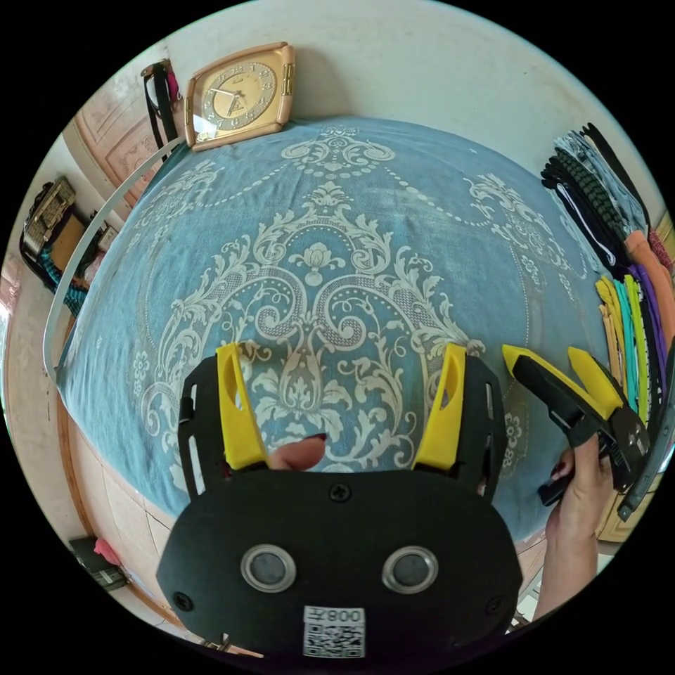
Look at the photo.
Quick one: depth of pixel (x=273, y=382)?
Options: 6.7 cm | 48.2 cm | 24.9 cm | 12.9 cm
24.9 cm
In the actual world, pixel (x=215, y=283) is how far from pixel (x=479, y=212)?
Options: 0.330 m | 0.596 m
0.596 m
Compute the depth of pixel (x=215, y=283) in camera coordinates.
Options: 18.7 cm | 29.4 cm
29.4 cm
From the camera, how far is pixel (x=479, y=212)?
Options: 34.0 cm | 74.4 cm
34.0 cm
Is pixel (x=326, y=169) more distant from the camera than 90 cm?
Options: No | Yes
No
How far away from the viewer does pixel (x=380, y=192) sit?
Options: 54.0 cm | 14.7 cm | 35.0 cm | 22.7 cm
35.0 cm
